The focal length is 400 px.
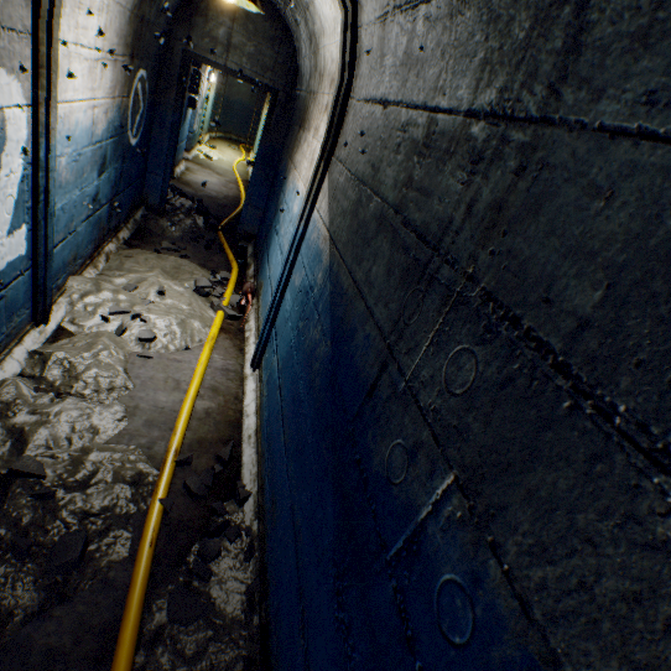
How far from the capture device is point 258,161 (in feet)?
19.1

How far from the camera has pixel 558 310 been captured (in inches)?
28.3

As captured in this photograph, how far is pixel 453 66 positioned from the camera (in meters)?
1.25

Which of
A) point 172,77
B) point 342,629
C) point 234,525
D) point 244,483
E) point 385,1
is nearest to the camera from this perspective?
point 342,629

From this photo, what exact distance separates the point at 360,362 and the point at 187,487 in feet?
5.05

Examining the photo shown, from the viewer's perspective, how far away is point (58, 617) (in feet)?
5.24

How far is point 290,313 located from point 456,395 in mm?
1941

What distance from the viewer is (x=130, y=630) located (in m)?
1.60

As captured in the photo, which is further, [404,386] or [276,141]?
[276,141]

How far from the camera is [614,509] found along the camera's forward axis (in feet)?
1.80

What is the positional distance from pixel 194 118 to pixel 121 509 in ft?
34.1

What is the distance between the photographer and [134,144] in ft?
15.2

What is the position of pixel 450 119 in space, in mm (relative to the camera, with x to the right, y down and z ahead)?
(343, -648, 1242)

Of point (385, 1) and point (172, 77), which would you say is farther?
point (172, 77)

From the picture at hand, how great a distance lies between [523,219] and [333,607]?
3.97 ft

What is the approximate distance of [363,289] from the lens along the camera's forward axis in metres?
1.60

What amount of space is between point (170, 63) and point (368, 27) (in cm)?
414

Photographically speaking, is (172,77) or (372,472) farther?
(172,77)

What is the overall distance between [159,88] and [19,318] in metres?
4.01

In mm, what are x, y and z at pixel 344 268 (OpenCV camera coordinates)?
(40, -312, 1881)

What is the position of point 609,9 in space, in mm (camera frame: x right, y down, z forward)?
(468, -557, 725)

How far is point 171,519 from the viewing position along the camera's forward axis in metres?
2.15

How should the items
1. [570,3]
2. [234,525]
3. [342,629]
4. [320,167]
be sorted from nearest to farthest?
1. [570,3]
2. [342,629]
3. [234,525]
4. [320,167]
